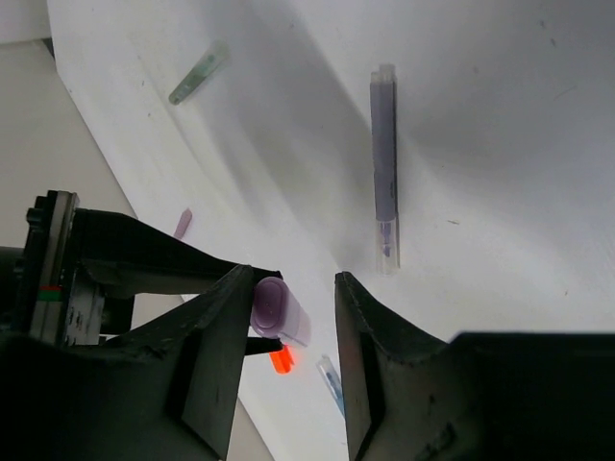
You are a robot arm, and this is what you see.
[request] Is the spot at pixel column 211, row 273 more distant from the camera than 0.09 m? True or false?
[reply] True
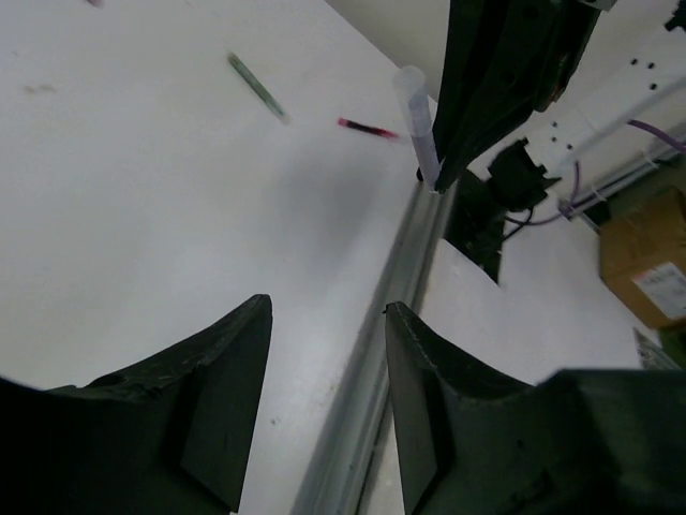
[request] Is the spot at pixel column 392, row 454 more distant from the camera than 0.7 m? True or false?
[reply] False
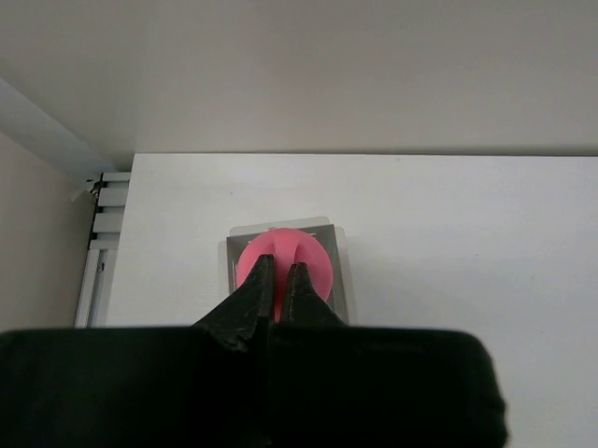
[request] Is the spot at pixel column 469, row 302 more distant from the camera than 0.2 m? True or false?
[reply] True
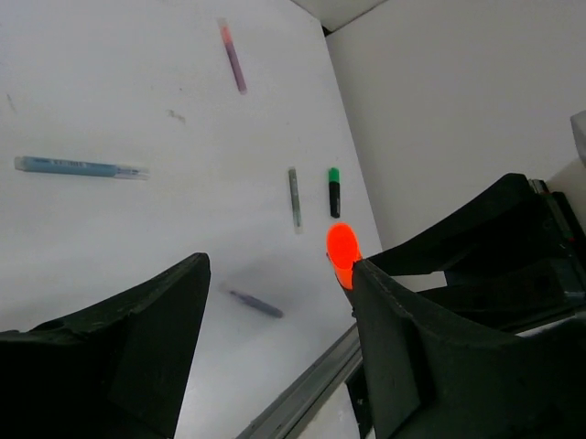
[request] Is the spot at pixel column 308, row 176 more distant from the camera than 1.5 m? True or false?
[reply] False
